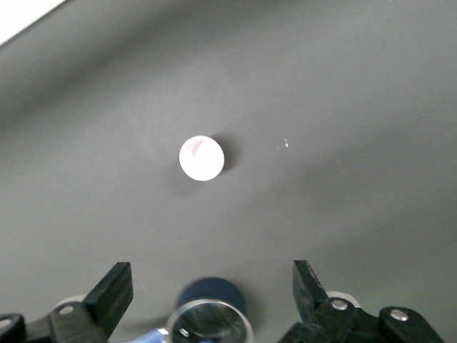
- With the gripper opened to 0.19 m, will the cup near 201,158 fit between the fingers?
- yes
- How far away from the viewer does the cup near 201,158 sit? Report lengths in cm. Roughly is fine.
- approximately 54 cm
